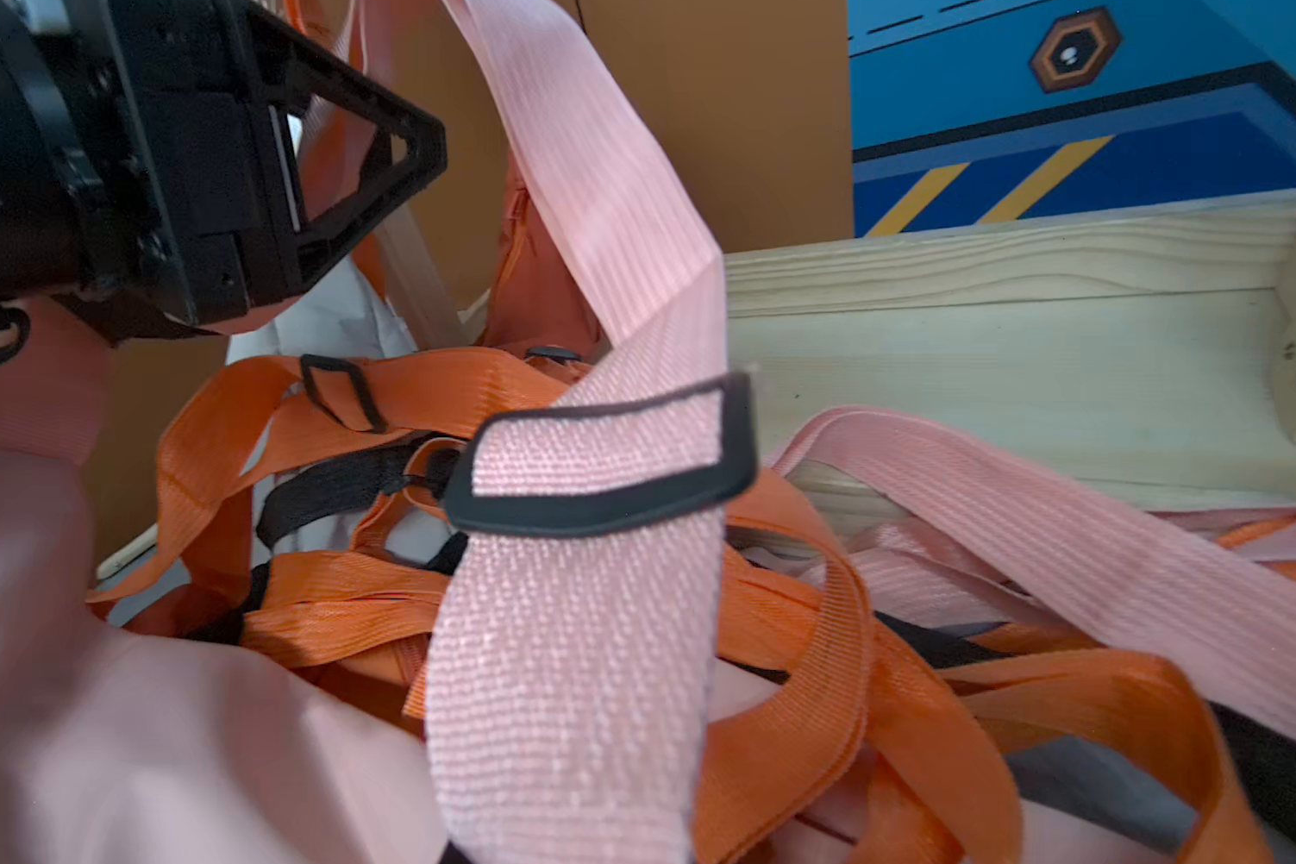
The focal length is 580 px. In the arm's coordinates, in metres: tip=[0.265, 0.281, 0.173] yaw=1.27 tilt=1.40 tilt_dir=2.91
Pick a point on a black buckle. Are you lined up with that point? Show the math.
Black buckle: at (328, 363)
Going straight down, the gripper lands at: (569, 795)
Gap right in the image ≈ -0.118 m
Gap up in the image ≈ 0.197 m
Image right, in the arm's axes = (cos(yaw), sin(yaw)) = (cos(1.27), sin(1.27)) = (0.296, 0.955)
Image up, in the arm's axes = (-sin(yaw), cos(yaw)) = (-0.955, 0.296)
Move = gap right * image right + gap up * image up = -0.118 * (0.296, 0.955) + 0.197 * (-0.955, 0.296) = (-0.223, -0.054) m
New position = tip + move = (0.265, 0.281) + (-0.223, -0.054) = (0.042, 0.227) m
Distance to move = sqrt((-0.223)^2 + (-0.054)^2) = 0.229 m
Lined up (within 0.02 m)? 0.229 >= 0.02, so no
